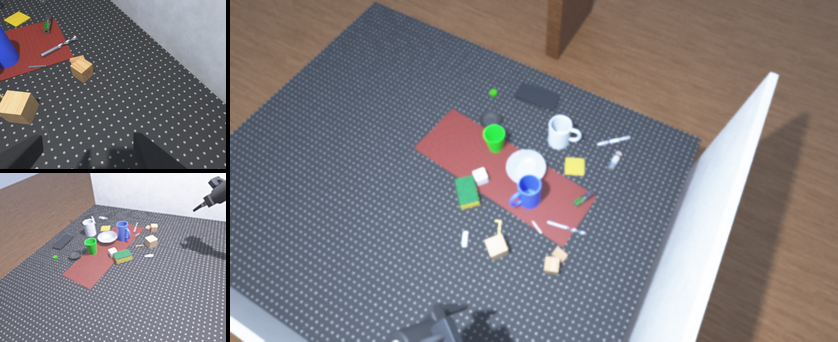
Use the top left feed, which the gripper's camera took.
Operator: Distance the end effector must still advance to draw even with the driver bit at pixel column 37, row 66? Reply in plain English.
Robot: Roughly 33.8 centimetres ahead of the tips.
Operator: How far does the arm still need to advance before the fingertips are even with the block at pixel column 18, row 107? Reply in plain English.
Robot: 20.7 centimetres in the pointing direction.
Operator: Is the block at pixel column 18, row 107 located on the left relative to the gripper in this image? Answer yes or no.
Robot: yes
Operator: how far in front of the tool tip is the drill bit at pixel column 57, row 47, along the approach
Reply in plain English.
Robot: 38.1 centimetres.
Operator: Quick one: lateral offset from the jaws to the driver bit at pixel column 37, row 66? Reply in plain English.
Robot: 17.8 centimetres left, more or less.
Operator: In which lateral direction, left or right, does the drill bit at pixel column 57, row 47 sit relative to the gripper? Reply in plain English.
Robot: Left, no doubt.
